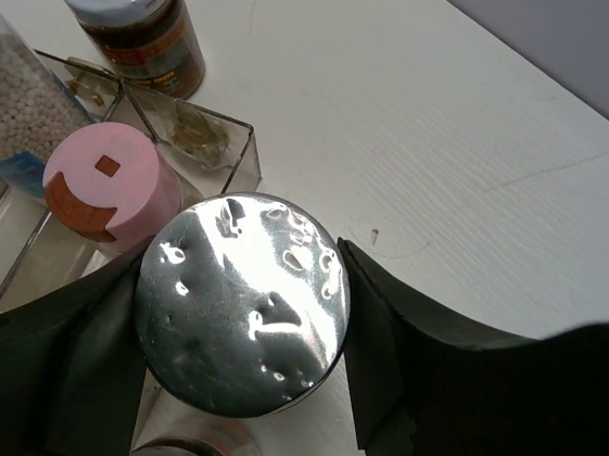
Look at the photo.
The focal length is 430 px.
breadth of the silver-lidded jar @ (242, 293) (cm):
5
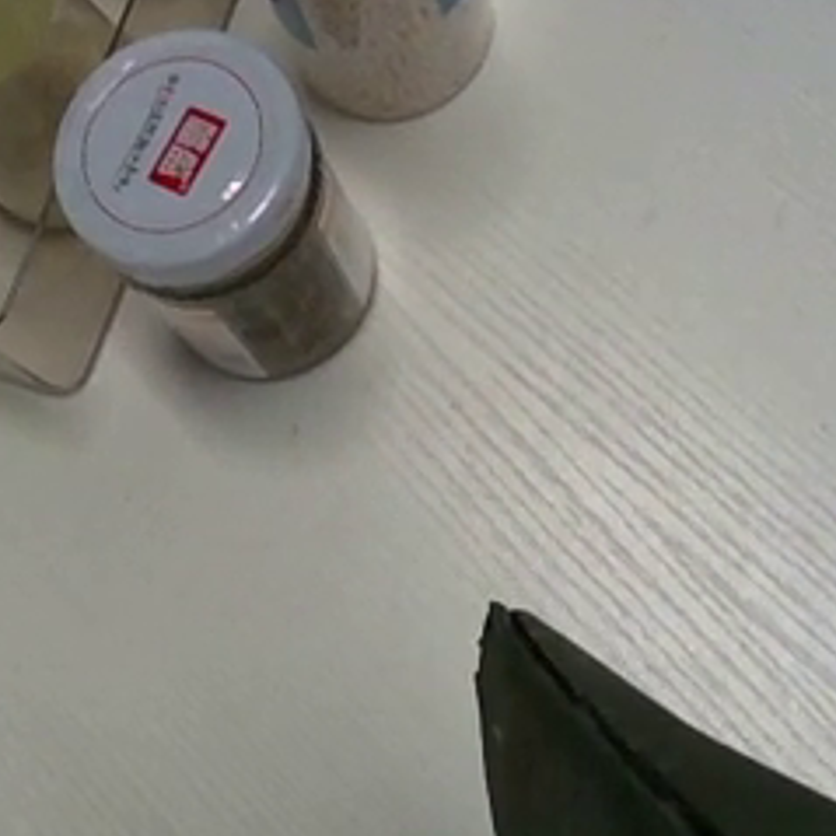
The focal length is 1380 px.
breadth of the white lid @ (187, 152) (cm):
6
